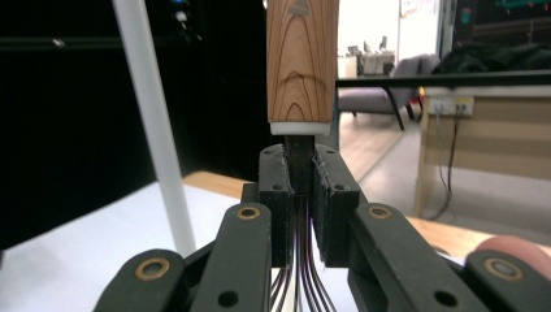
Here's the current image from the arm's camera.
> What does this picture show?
It shows a black gripper holding a wooden-handled tool with thin wires over a white table in a room with furniture behind.
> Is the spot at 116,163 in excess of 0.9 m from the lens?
Yes
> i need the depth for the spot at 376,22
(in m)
4.44
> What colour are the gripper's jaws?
The gripper's jaws are black.
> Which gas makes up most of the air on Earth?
Nitrogen makes up most of the air on Earth.
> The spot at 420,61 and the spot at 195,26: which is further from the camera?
spot at 420,61
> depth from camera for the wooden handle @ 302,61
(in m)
0.09
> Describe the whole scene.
A black gripper is holding a tool with a wood-patterned handle and thin metal wires, above a white tabletop. A pale pole stands to the left against a dark background. On the right, further back, there is a grey chair, a desk and a cable plugged into a socket.
